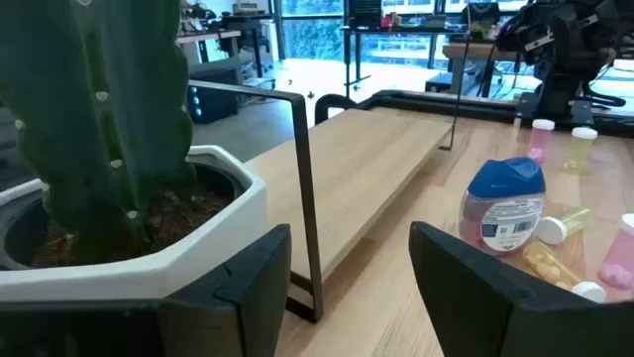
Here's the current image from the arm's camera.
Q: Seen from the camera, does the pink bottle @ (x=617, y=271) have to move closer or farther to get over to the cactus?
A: Closer
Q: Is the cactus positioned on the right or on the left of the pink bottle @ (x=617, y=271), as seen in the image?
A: Left
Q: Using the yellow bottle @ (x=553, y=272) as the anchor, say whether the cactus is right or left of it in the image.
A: Left
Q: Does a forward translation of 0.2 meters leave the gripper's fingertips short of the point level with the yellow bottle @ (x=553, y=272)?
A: No
